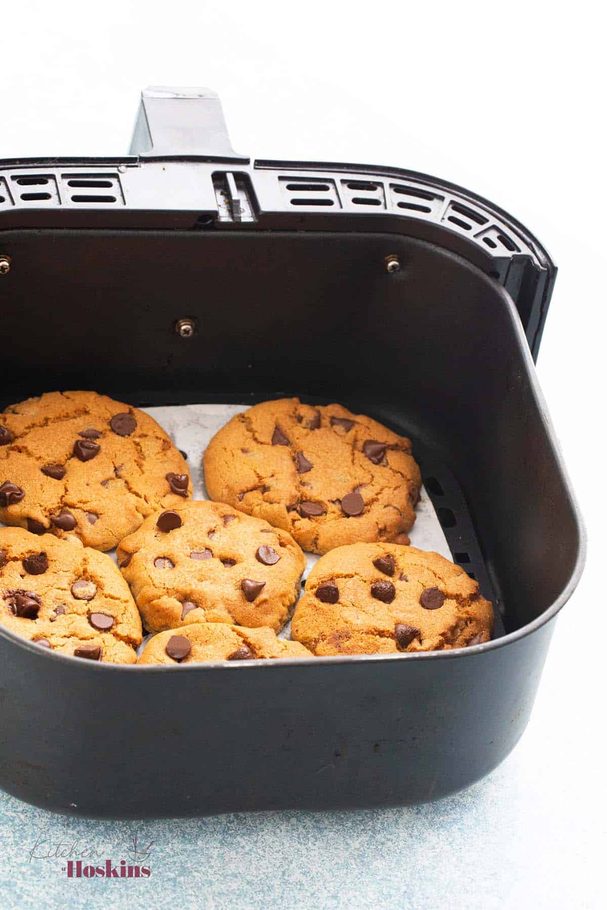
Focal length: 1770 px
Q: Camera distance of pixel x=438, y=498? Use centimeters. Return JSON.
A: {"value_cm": 70}
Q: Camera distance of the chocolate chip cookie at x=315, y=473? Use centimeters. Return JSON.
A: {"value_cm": 69}
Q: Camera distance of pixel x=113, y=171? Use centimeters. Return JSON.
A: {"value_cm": 66}
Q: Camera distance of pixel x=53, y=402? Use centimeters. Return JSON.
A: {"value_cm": 69}
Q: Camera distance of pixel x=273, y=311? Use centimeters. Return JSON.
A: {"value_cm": 70}
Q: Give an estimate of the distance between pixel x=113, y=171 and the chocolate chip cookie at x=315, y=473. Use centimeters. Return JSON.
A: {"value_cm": 14}
